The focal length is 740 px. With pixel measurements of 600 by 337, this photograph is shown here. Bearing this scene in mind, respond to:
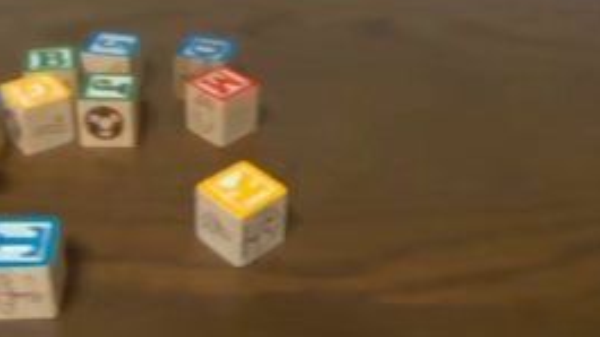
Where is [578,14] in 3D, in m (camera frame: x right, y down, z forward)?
(0.220, -0.123, 0.594)

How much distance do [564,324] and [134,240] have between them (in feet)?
0.633

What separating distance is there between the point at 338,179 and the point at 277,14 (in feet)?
0.665

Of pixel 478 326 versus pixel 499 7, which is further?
pixel 499 7

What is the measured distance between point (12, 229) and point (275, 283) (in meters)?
0.115

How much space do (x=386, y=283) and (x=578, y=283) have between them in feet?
0.290

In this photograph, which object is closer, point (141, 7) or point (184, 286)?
point (184, 286)

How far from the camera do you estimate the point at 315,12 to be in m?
0.560

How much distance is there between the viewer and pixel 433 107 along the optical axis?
1.510ft

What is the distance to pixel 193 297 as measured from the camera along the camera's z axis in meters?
0.318

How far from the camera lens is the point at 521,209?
1.265 feet

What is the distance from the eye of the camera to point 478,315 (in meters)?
0.325

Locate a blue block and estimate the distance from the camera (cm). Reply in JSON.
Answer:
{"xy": [16, 256], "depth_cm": 28.5}

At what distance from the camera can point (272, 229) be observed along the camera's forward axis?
338mm

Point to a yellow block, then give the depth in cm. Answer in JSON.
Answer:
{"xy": [241, 211], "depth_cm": 32.0}

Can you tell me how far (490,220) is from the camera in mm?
377

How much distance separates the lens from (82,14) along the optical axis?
529mm

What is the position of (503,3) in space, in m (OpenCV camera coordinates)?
(0.163, -0.134, 0.601)

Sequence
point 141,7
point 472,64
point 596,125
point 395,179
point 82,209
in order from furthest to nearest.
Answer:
point 141,7, point 472,64, point 596,125, point 395,179, point 82,209
